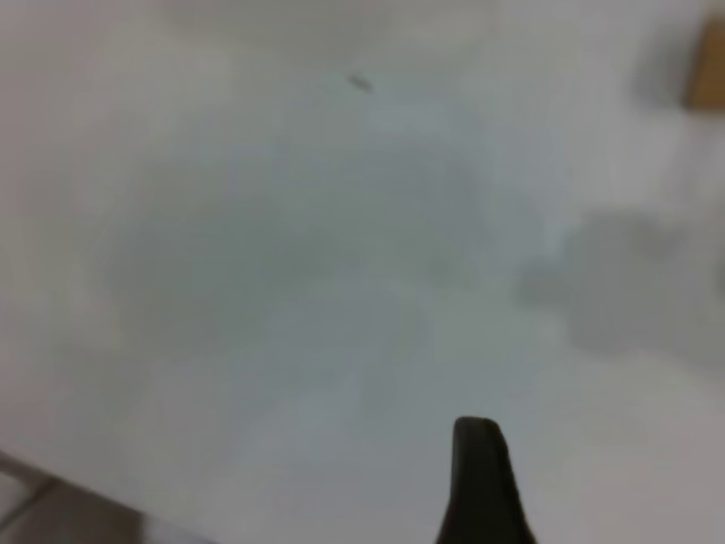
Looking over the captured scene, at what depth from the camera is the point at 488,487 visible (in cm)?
9.6

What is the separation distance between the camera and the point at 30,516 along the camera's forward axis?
1.357 ft

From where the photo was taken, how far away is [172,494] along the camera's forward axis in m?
0.37

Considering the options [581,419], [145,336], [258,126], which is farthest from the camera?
[145,336]

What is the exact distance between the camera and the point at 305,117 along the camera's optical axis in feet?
1.03

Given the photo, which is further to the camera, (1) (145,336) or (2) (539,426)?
(1) (145,336)

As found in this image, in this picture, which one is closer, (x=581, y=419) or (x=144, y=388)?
(x=581, y=419)

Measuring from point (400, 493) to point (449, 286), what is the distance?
0.10 m

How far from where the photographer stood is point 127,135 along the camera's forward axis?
13.69 inches

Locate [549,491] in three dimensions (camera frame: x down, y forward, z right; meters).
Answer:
(0.092, 0.298, 0.083)

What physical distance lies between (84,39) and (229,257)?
134mm

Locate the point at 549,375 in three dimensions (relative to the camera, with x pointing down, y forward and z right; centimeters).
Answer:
(4.1, 29.0, 8.1)

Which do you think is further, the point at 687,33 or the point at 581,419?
the point at 581,419

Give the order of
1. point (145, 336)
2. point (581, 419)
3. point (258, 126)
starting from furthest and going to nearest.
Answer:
point (145, 336) → point (258, 126) → point (581, 419)

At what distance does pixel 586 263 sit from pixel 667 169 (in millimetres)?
46

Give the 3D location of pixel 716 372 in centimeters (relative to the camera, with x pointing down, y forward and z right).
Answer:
(3.6, 26.8, 13.9)

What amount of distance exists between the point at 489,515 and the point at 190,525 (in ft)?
1.04

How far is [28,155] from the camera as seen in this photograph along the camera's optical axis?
0.37 metres

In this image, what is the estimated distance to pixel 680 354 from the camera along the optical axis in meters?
0.27

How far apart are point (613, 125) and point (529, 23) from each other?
0.172ft

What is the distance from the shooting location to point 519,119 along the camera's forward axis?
11.04 inches

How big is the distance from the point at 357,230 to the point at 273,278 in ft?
0.16

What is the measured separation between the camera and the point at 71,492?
0.40 metres
